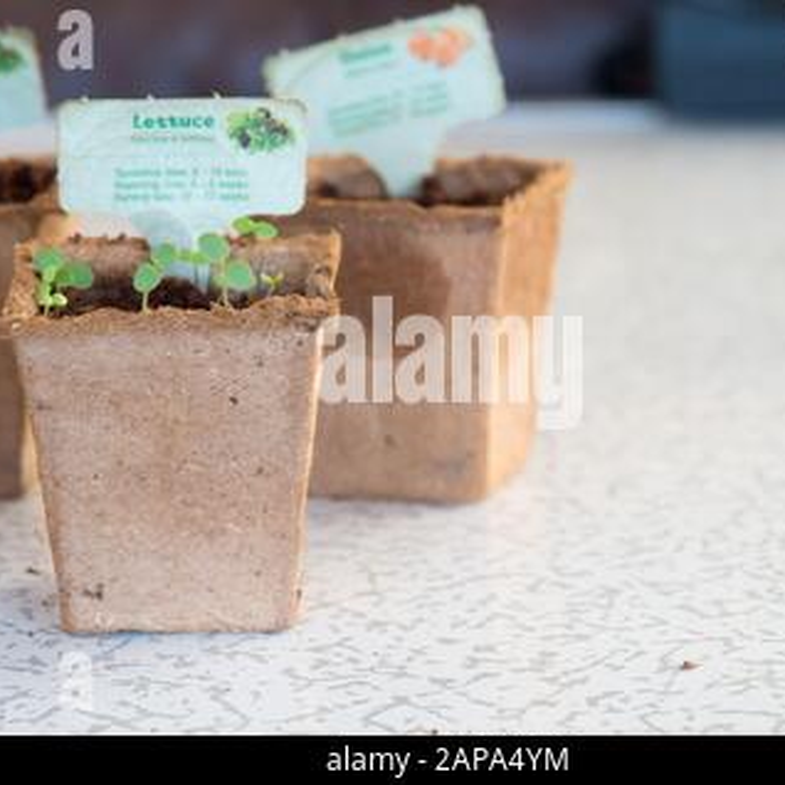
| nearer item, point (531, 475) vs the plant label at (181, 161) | plant label at (181, 161) |
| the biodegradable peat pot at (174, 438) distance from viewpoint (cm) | 64.3 |
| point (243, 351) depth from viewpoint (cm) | 63.5 |
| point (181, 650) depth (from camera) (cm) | 65.0 |
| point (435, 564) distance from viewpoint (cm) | 70.6 |
